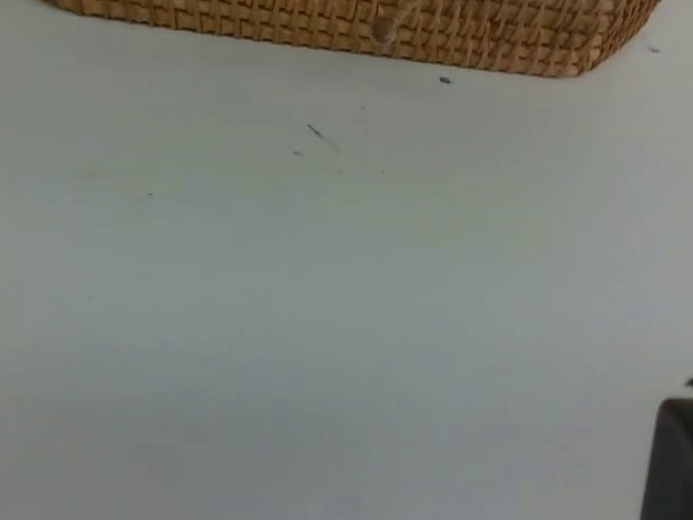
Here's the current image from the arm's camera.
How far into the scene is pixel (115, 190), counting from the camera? 0.27 m
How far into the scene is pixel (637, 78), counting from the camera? 0.39 m
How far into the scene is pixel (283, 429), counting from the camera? 0.23 m
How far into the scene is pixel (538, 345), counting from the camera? 0.28 m
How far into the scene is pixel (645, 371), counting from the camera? 0.29 m
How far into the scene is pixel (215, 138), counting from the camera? 0.30 m
